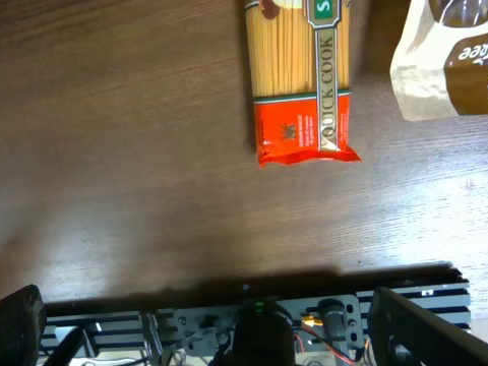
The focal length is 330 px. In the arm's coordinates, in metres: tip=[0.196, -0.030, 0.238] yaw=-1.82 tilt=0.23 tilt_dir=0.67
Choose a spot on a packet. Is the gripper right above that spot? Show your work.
Packet: at (465, 56)
Where the gripper would land: (254, 146)
Gap right in the image ≈ 0.158 m
Gap up in the image ≈ 0.084 m
Image right, in the arm's axes = (cos(yaw), sin(yaw)) = (cos(-1.82), sin(-1.82)) = (-0.247, -0.969)
Image up, in the arm's axes = (-sin(yaw), cos(yaw)) = (0.969, -0.247)
Move = gap right × image right + gap up × image up = 0.158 × (-0.247, -0.969) + 0.084 × (0.969, -0.247) = (0.042, -0.174) m
Target = tip + move = (0.196, -0.030) + (0.042, -0.174) = (0.238, -0.204) m
Distance to move = √(0.042² + (-0.174)²) = 0.179 m
Lined up (within 0.02 m)? 0.179 ≥ 0.02, so no
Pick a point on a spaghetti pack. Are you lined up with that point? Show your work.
Spaghetti pack: at (297, 28)
Where the gripper would land: (254, 146)
Gap right in the image ≈ 0.030 m
Gap up in the image ≈ 0.104 m
Image right, in the arm's axes = (cos(yaw), sin(yaw)) = (cos(-1.82), sin(-1.82)) = (-0.247, -0.969)
Image up, in the arm's axes = (-sin(yaw), cos(yaw)) = (0.969, -0.247)
Move = gap right × image right + gap up × image up = 0.030 × (-0.247, -0.969) + 0.104 × (0.969, -0.247) = (0.093, -0.055) m
Target = tip + move = (0.196, -0.030) + (0.093, -0.055) = (0.289, -0.085) m
Distance to move = √(0.093² + (-0.055)²) = 0.108 m
Lined up (within 0.02 m)? 0.108 ≥ 0.02, so no
